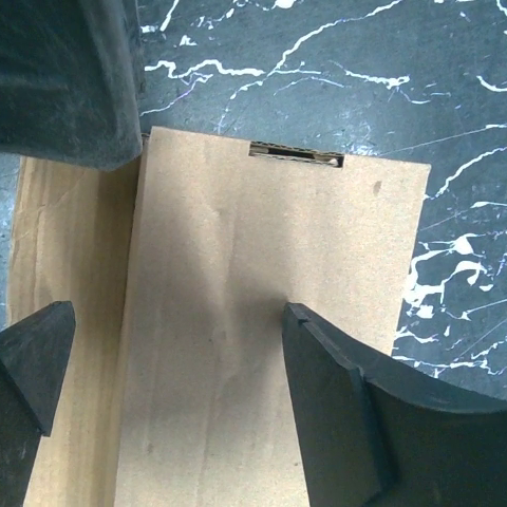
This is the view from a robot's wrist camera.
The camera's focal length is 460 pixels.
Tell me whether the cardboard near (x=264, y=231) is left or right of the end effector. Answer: Right.
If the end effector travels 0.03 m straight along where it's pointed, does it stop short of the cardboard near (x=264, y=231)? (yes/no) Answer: No.
